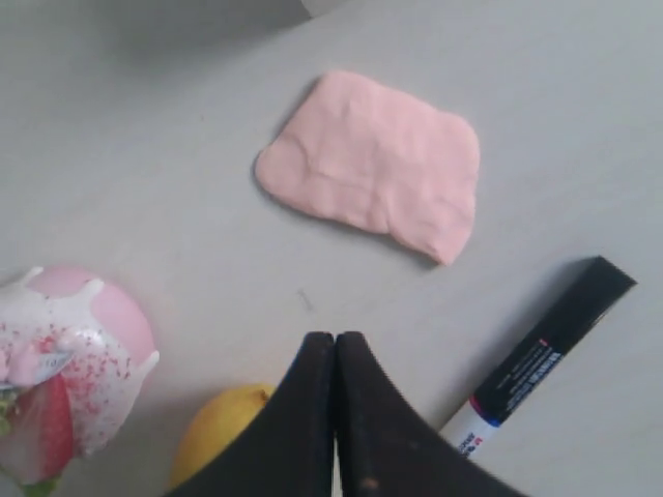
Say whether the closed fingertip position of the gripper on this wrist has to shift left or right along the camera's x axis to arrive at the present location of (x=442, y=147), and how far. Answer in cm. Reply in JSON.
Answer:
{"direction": "right", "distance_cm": 3.8}

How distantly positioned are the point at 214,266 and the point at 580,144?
0.145 meters

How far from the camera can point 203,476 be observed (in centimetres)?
6.4

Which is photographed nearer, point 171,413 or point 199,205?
point 199,205

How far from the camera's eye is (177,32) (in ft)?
0.591

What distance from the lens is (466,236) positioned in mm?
191

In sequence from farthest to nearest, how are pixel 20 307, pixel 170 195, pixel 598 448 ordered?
pixel 598 448 → pixel 170 195 → pixel 20 307

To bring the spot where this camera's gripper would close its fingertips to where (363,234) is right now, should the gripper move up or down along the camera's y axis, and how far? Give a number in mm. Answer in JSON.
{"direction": "up", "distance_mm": 31}

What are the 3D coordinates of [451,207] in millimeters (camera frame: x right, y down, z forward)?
(44, -8, 187)

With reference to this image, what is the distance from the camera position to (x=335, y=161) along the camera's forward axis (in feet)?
0.598

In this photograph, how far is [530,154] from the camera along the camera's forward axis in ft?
0.613

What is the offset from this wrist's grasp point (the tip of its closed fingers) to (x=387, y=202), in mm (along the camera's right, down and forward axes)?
(20, -43, 67)

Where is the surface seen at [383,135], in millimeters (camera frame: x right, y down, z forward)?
(19, -33, 178)

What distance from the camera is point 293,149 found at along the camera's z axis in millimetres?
183

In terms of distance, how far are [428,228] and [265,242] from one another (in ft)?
0.206

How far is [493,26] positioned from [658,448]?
190mm

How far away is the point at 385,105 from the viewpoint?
17.7 cm

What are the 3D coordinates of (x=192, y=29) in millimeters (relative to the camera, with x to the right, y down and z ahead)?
(-48, -70, 180)

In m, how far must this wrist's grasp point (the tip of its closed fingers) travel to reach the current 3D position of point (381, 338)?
0.093

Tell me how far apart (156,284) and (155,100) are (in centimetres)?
7.2

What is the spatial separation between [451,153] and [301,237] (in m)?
0.064

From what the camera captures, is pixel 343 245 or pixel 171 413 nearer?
pixel 343 245

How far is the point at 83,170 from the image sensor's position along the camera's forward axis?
0.195m

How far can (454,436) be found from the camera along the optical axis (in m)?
0.208

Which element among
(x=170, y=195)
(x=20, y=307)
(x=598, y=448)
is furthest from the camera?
(x=598, y=448)

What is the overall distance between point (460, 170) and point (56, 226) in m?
0.156
